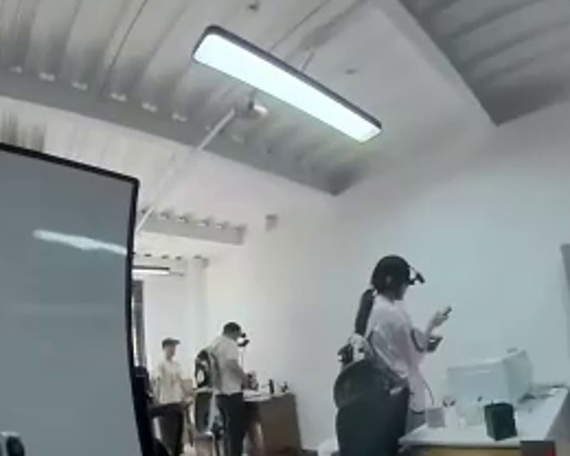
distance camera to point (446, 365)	2.0 metres
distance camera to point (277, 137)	2.9 metres
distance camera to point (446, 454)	0.8 metres
